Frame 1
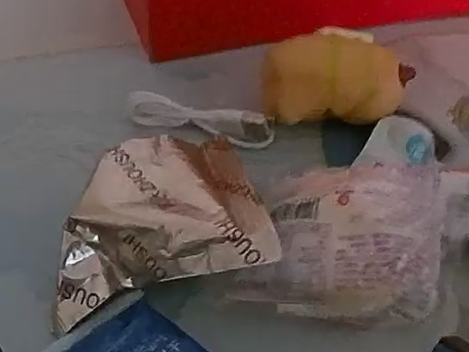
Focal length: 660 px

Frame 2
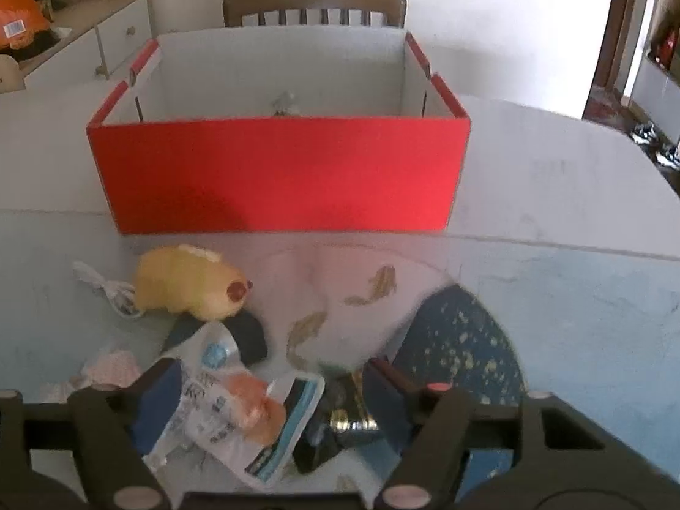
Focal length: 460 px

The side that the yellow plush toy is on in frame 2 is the left.
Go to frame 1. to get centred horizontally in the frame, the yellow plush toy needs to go left.
